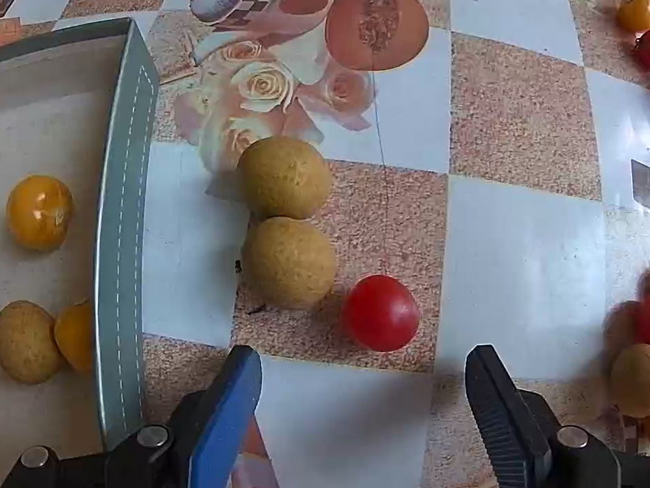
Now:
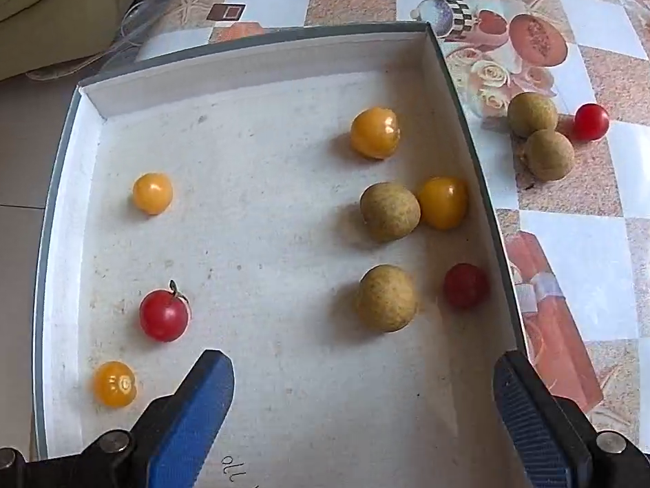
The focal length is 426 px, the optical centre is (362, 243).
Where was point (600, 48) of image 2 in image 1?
[493, 39]
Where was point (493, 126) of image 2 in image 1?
[227, 190]
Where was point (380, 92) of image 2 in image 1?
[79, 129]
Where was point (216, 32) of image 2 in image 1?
out of view
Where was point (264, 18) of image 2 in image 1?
[27, 12]
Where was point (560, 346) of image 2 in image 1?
out of view
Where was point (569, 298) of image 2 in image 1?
out of view
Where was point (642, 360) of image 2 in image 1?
out of view
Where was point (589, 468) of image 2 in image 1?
on the gripper
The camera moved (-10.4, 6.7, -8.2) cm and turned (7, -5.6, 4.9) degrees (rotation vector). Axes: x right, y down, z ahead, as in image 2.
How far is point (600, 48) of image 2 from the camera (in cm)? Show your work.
Same point in image 1: (493, 39)
Lens distortion: too large to triangulate
Depth by eye ≈ 24.5 cm
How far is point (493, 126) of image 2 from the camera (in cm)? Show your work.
Same point in image 1: (227, 190)
Lens distortion: too large to triangulate
Depth by eye ≈ 22.2 cm
